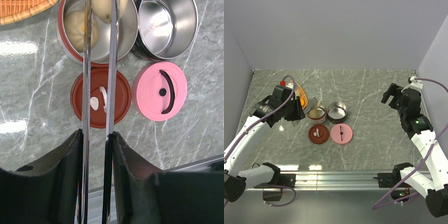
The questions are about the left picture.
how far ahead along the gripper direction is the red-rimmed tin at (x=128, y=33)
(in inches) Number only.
7.6
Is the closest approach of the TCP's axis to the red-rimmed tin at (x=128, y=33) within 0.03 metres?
no
